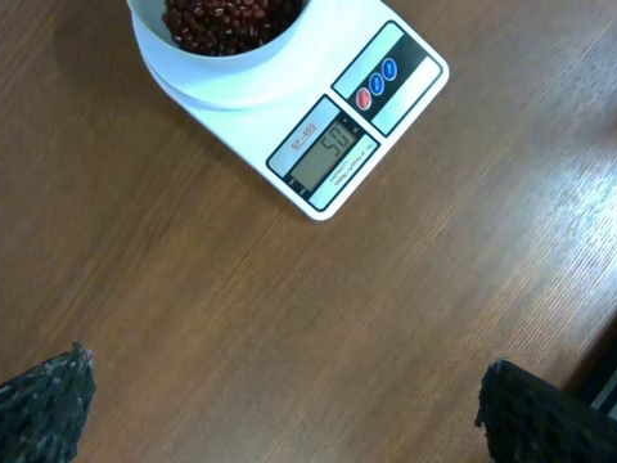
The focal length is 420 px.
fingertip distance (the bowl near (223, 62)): 8.4 in
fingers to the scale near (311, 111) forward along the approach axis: 9.4 in
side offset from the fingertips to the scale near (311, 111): right 0.5 in
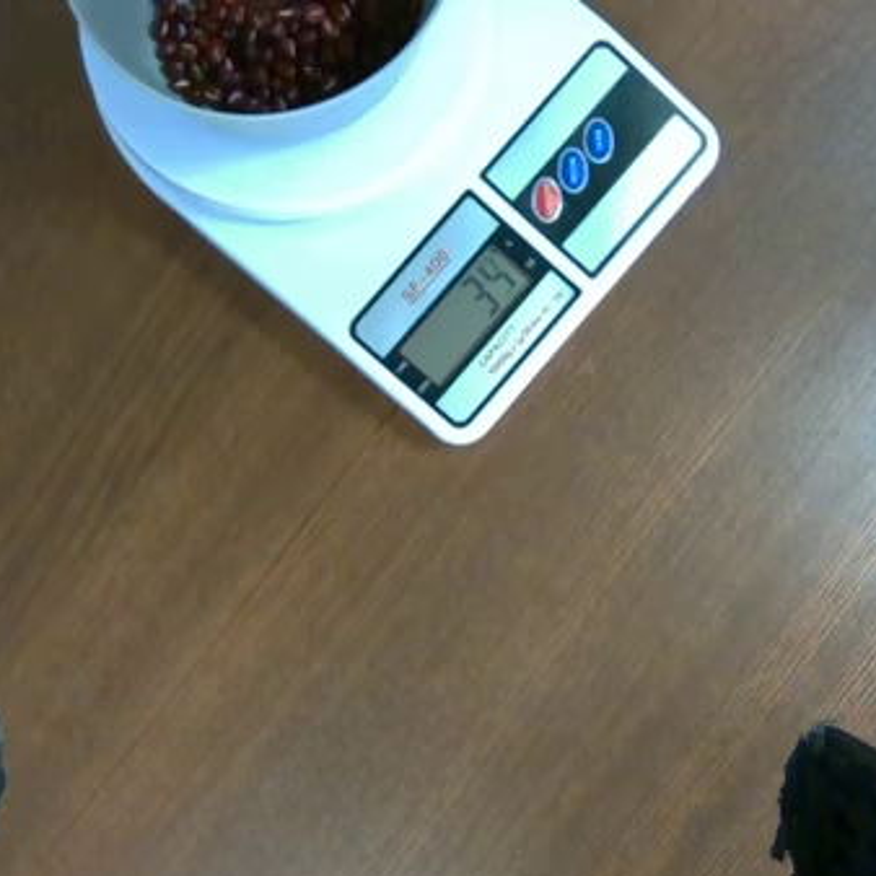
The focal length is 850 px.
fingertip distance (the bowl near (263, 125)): 8.2 in
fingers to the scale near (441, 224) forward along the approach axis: 9.4 in
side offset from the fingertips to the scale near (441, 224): right 0.5 in
